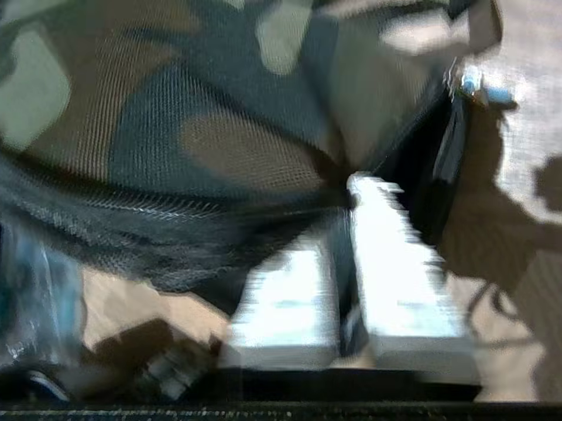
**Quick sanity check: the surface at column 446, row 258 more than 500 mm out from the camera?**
No

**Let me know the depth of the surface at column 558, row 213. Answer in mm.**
318 mm

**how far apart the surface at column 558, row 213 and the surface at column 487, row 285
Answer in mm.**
91 mm

